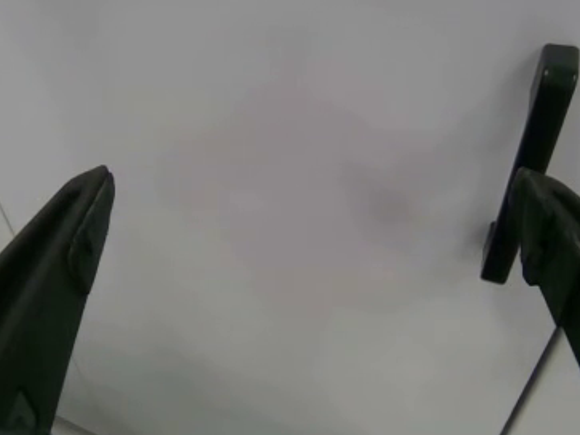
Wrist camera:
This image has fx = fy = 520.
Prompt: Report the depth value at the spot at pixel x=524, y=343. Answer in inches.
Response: About 10.3 in from the camera.

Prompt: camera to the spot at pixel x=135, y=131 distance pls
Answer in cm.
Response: The depth is 29.3 cm.

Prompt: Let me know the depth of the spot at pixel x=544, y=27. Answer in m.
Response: The camera is 0.173 m from the spot at pixel x=544, y=27.

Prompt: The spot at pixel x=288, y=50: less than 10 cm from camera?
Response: No.

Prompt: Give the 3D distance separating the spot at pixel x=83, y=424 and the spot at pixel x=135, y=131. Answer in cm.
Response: Around 55.0 cm, point to point.

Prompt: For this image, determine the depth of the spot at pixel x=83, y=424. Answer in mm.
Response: Close to 696 mm.

